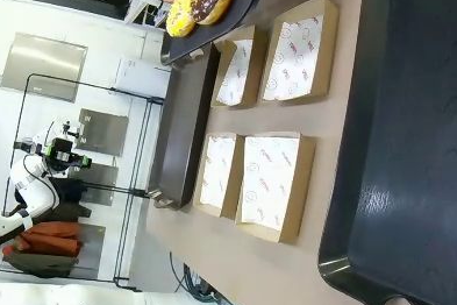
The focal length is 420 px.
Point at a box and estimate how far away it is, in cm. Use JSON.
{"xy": [286, 210], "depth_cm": 53.4}
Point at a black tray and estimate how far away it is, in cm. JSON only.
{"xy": [449, 219], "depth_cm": 32.7}
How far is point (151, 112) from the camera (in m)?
4.172
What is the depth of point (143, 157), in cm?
420.2
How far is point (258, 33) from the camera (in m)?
0.703
